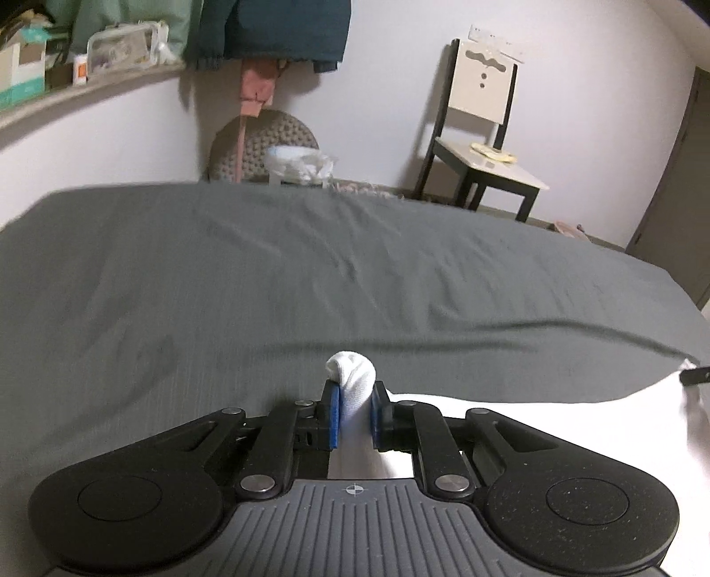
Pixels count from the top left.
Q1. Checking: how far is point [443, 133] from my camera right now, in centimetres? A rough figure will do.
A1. about 140 centimetres

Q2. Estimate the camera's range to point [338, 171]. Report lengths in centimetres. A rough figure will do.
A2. about 156 centimetres

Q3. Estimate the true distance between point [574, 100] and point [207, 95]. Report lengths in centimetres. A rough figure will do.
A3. about 192 centimetres

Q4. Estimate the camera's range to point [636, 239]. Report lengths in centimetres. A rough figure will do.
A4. about 203 centimetres

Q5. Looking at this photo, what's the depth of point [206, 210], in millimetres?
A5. about 322 millimetres

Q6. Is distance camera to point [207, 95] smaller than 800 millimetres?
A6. nope

